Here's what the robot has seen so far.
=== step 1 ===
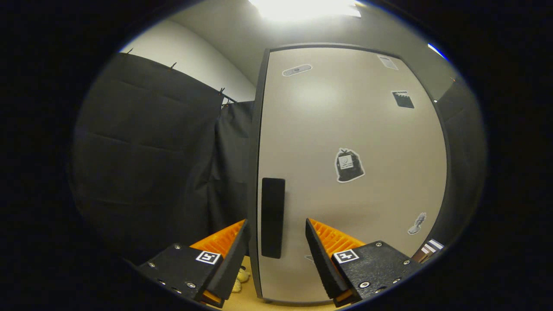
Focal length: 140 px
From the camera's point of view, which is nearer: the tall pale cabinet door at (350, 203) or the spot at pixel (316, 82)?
the tall pale cabinet door at (350, 203)

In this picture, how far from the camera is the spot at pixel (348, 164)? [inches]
Looks like 6.8 inches.

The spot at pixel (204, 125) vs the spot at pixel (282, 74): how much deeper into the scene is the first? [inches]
Estimated 33.2 inches.

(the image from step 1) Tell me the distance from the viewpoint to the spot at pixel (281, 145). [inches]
Looks like 7.9 inches.

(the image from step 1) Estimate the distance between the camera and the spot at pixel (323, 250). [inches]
Roughly 3.2 inches from the viewpoint.

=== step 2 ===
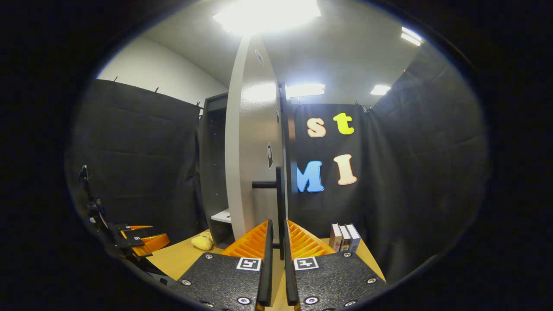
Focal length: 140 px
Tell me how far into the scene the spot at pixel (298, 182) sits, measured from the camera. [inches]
The depth is 43.6 inches.

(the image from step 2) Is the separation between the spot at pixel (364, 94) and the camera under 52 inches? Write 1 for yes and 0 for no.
0

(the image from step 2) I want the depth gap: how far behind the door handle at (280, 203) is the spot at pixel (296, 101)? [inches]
48.0 inches.

